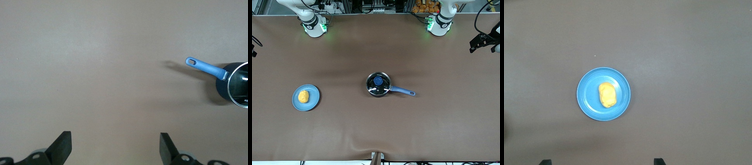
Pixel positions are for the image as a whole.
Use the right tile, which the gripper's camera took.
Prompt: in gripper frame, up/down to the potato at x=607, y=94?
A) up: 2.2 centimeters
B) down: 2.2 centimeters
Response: A)

